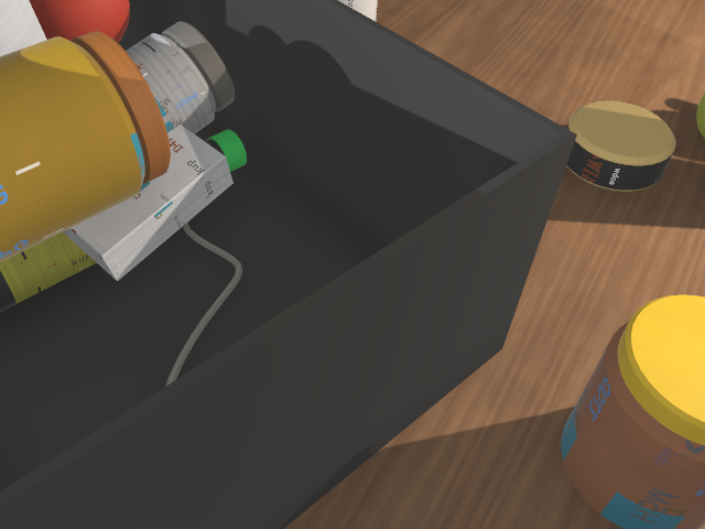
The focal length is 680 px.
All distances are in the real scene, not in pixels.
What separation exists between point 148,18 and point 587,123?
37.9 cm

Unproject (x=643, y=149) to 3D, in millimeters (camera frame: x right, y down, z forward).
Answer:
(229, -90, 543)

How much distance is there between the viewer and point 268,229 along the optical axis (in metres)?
0.509

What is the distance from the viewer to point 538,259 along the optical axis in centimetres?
50.4

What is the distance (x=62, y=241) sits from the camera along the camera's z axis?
0.429m

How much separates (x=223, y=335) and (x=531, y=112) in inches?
9.21

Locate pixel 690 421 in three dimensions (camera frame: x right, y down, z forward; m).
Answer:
(0.144, 0.067, 0.296)

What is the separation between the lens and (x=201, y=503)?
0.903 feet

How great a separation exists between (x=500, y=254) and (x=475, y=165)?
2.34 inches

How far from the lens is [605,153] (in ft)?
1.771

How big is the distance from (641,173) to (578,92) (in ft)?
0.492

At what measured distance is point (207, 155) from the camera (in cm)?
39.4

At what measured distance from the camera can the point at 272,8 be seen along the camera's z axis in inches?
17.75

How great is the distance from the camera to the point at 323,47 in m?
0.430
